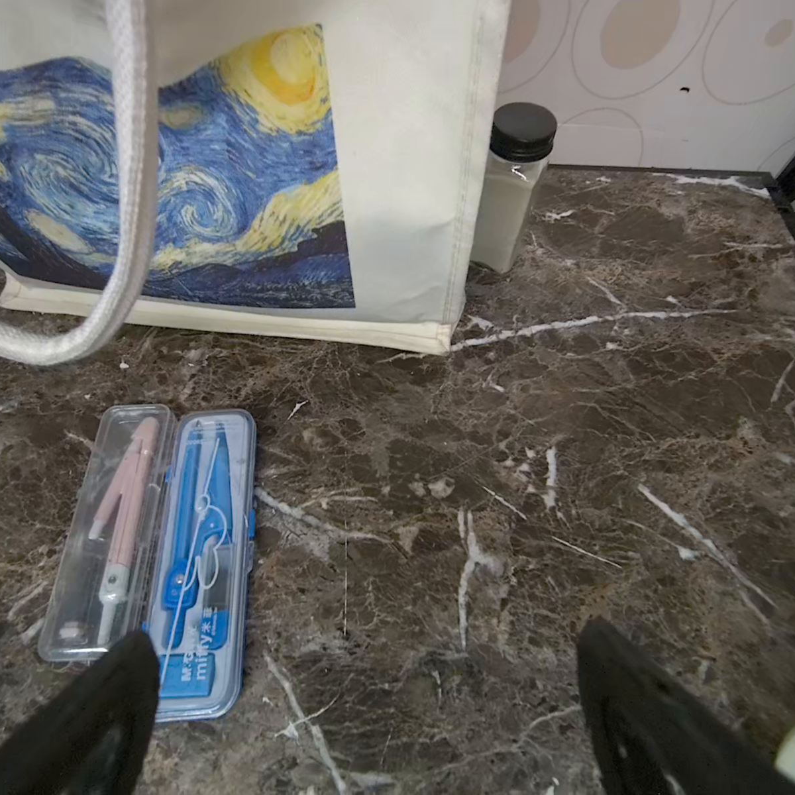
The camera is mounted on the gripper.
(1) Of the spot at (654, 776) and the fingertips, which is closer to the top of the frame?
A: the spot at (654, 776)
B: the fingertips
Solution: B
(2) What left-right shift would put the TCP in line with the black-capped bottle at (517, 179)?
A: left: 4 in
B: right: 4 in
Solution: B
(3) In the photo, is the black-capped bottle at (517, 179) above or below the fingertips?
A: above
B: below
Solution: A
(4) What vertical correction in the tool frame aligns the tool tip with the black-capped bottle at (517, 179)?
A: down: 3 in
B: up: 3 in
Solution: B
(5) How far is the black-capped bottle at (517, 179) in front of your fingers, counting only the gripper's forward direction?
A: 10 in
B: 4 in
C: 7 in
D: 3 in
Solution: A
